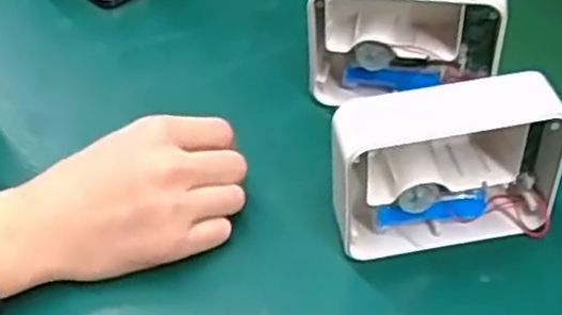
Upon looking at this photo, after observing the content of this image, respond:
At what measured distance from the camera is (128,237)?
460 millimetres

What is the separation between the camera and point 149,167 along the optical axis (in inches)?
18.19

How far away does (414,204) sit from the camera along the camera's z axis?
0.462 m

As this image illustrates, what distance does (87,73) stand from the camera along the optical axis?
63.3 cm

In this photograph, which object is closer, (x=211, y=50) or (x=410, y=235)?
(x=410, y=235)

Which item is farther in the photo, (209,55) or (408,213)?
(209,55)

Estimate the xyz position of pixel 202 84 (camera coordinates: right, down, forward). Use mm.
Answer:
(-60, -56, 613)

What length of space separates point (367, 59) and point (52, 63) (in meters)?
0.261

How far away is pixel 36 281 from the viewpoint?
0.459 meters

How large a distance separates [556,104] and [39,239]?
0.983ft

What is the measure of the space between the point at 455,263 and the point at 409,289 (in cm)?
3.6

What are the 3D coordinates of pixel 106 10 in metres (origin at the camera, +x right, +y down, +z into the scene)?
(-0.150, -0.127, 0.692)

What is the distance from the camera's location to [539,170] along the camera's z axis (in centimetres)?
49.1

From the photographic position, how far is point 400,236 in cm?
49.0

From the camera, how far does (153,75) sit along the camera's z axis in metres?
0.628

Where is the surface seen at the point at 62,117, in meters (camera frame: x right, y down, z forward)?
(-0.164, -0.030, 0.596)

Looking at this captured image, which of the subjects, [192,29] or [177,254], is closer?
[177,254]

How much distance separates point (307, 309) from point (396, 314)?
52 mm

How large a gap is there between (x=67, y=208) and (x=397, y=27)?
0.843 feet

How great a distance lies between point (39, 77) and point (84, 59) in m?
0.039

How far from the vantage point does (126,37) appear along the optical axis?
662 mm
